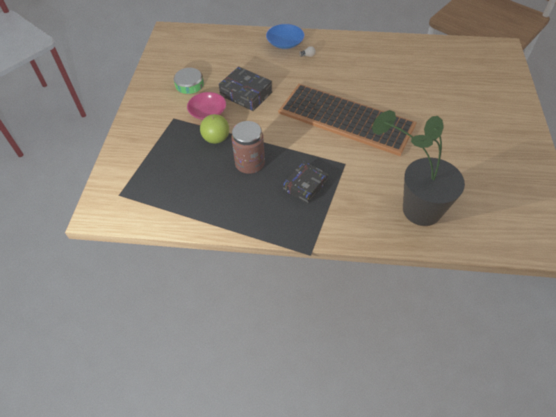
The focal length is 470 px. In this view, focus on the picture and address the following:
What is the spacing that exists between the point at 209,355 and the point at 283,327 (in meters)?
0.299

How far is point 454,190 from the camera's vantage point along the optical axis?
3.327ft

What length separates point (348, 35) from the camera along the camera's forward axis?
1.537 meters

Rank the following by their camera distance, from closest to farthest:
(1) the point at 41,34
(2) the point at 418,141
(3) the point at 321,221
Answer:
1. (2) the point at 418,141
2. (3) the point at 321,221
3. (1) the point at 41,34

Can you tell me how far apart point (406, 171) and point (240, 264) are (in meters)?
1.107

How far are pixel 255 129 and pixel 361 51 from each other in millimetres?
573

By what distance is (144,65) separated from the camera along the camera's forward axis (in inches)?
57.51

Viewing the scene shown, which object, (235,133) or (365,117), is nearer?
(235,133)

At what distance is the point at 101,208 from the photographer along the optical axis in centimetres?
114.3

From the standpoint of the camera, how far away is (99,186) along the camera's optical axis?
3.879 feet

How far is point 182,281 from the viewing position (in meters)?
1.965

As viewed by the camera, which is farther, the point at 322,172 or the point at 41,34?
the point at 41,34

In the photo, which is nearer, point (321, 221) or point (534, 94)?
point (321, 221)

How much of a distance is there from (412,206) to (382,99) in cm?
43.3

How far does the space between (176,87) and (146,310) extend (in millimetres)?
950

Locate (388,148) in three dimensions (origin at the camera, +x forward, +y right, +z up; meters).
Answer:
(1.227, 0.287, 0.156)

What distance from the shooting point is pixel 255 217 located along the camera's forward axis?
3.678ft

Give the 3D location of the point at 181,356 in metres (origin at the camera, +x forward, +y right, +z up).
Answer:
(1.781, -0.363, -0.558)

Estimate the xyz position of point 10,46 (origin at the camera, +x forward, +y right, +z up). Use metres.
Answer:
(2.164, -1.226, 0.741)

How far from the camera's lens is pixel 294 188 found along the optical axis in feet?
3.716

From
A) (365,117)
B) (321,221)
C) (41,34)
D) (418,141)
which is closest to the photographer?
(418,141)

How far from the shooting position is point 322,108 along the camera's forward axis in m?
1.314

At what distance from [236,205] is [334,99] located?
441mm
